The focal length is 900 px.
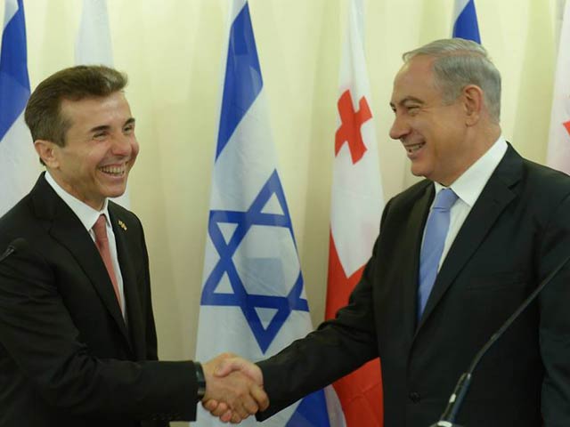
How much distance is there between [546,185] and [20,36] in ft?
6.64

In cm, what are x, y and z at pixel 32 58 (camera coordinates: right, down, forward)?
(-103, -63, 369)

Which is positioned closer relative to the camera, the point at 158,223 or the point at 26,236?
the point at 26,236

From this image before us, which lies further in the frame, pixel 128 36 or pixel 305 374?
pixel 128 36

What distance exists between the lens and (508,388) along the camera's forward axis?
7.64ft

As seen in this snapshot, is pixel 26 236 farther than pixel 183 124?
No

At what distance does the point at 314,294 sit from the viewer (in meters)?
3.99

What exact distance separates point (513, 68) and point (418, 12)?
48 centimetres

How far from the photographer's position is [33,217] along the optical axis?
2.42m

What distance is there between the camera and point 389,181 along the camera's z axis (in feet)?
12.9

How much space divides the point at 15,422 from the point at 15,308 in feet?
0.98

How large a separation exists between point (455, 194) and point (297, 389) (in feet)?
2.63

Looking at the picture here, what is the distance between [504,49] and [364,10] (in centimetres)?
70

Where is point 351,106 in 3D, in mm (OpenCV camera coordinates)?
(265, -429, 3613)

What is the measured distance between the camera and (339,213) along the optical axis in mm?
3594

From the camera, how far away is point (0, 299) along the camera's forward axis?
236 cm

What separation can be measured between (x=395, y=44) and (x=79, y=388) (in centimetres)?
219

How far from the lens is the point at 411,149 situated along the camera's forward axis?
103 inches

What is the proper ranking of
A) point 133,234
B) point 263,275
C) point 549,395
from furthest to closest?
point 263,275 > point 133,234 > point 549,395

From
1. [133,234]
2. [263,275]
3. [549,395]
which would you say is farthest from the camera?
[263,275]

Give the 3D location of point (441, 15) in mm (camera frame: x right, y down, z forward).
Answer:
(674, -854, 3898)

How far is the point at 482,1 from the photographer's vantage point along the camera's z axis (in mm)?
3879

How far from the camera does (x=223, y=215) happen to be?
3.53 m
